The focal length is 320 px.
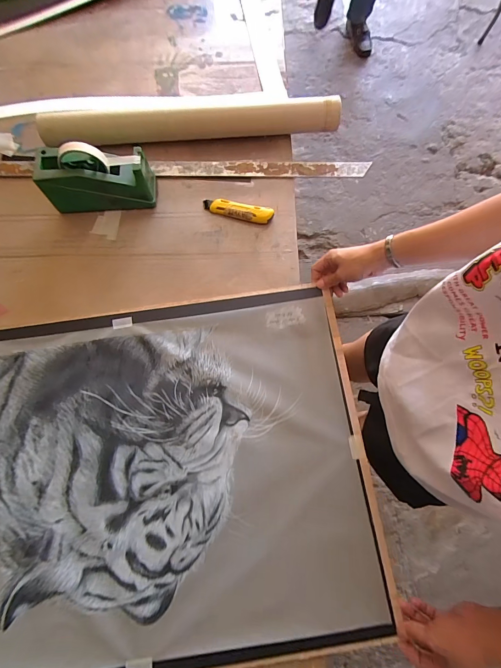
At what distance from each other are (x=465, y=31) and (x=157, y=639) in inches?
119.74

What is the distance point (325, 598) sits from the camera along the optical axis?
0.468 metres

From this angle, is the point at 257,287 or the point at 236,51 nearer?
the point at 257,287

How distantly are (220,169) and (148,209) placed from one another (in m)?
0.179

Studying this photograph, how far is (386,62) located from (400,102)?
0.317 metres

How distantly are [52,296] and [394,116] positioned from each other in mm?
1978

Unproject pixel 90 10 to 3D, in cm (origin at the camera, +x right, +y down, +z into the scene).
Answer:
(-41.0, -82.6, 82.0)

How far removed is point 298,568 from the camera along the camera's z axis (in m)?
0.483

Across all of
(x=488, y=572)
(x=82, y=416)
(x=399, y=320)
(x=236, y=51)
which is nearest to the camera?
(x=82, y=416)

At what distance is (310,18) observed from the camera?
1.987 m

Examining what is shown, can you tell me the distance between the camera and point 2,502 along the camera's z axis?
0.517 meters

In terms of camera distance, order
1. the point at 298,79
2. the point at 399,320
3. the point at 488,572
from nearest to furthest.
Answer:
1. the point at 399,320
2. the point at 488,572
3. the point at 298,79

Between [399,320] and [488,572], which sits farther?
[488,572]

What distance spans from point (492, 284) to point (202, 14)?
1007 mm

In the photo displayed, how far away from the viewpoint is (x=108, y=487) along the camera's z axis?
0.521 meters

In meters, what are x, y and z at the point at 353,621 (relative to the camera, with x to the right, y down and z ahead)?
(0.147, 0.413, 0.460)

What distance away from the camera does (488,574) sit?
3.791 feet

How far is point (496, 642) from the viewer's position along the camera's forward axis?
38.0 centimetres

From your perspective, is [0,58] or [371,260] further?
[0,58]

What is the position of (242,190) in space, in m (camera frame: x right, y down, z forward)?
(-0.017, -0.309, 0.692)

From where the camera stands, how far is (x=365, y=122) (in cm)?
173.4

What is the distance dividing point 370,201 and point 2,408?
1663 millimetres

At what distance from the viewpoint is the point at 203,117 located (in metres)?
0.669
